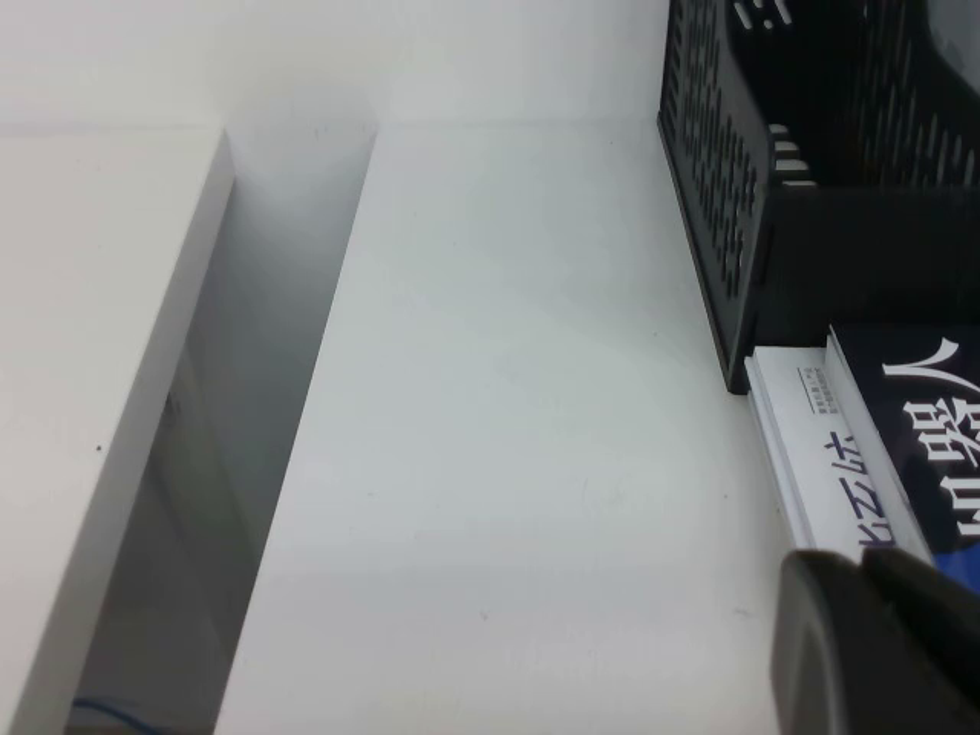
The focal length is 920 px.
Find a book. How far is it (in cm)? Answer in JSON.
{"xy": [829, 498], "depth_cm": 30.9}
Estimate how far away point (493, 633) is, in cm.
29.6
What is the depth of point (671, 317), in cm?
43.0
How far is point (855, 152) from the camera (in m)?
0.490
